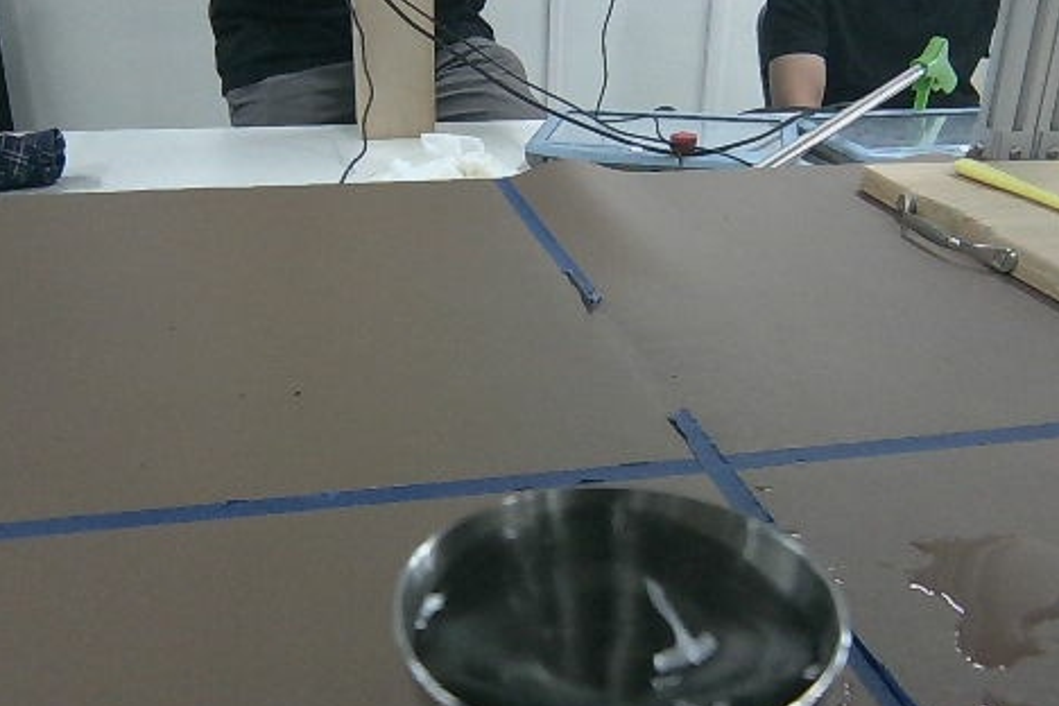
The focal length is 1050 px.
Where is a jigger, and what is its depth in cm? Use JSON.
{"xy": [623, 655], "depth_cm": 16.5}
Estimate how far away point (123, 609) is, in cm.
29.6
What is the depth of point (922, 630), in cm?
29.4
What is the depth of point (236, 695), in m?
0.265
